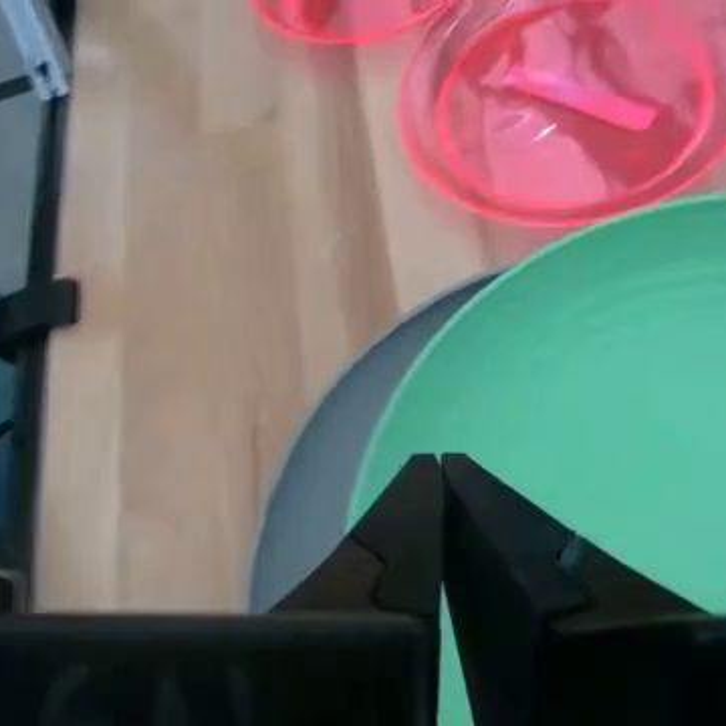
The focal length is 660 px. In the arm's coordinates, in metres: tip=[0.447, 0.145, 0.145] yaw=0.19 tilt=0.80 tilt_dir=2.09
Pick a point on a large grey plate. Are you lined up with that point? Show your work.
Large grey plate: at (319, 485)
Where the gripper would land if lowered straight down: (524, 563)
Gap right in the picture ≈ -0.078 m
Gap up in the picture ≈ 0.031 m
Picture right, in the arm's axes = (cos(yaw), sin(yaw)) = (cos(0.19), sin(0.19)) = (0.982, 0.189)
Picture up, in the arm's axes = (-sin(yaw), cos(yaw)) = (-0.189, 0.982)
Move = gap right × picture right + gap up × picture up = -0.078 × (0.982, 0.189) + 0.031 × (-0.189, 0.982) = (-0.082, 0.016) m
New position = tip + move = (0.447, 0.145) + (-0.082, 0.016) = (0.365, 0.161) m
Length of the move = √((-0.082)² + 0.016²) = 0.084 m
Lined up (within 0.02 m)? 0.084 ≥ 0.02, so no
